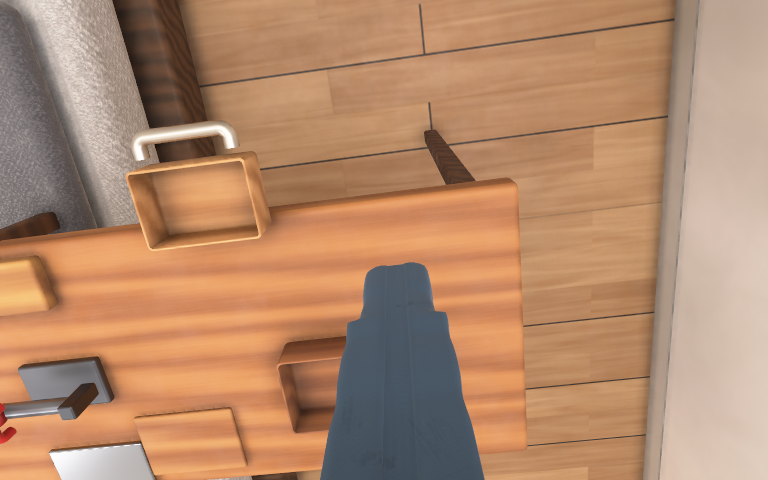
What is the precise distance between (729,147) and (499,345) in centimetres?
83.5

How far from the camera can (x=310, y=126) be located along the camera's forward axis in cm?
128.9

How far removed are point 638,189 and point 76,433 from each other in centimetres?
140.6

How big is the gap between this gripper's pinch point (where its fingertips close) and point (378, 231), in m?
0.399

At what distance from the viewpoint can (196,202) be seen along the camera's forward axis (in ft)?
1.816

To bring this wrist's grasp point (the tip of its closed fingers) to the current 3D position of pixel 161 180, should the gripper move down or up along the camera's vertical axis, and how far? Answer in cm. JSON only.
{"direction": "up", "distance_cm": 8.5}

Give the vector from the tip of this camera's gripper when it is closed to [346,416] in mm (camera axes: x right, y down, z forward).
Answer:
(-13, 19, -74)

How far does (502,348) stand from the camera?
61.8 cm

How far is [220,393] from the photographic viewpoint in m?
0.648

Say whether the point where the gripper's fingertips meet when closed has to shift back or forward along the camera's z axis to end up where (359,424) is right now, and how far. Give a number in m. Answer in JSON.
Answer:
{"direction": "back", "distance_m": 0.077}

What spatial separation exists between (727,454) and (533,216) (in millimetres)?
773

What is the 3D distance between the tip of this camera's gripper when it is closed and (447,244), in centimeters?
40.9

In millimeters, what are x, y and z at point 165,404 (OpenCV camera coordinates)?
(-306, 230, 656)

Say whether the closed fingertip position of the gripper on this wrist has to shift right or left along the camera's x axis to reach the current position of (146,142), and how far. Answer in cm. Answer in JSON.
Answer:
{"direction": "left", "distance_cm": 25.6}

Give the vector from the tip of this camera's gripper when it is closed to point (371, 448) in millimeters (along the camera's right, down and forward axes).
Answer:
(-7, 21, -84)

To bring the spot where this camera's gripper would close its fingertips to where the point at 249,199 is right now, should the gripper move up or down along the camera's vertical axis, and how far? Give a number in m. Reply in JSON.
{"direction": "up", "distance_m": 0.064}

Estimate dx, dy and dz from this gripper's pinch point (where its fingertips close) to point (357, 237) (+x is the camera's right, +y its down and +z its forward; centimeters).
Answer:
(-3.7, -1.9, 40.1)

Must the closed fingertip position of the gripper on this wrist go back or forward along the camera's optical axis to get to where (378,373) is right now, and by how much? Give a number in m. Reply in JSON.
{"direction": "back", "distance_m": 0.063}

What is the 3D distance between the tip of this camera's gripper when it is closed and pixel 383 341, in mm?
51

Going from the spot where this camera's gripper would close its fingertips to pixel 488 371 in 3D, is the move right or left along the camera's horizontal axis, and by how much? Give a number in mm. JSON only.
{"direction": "right", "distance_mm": 135}
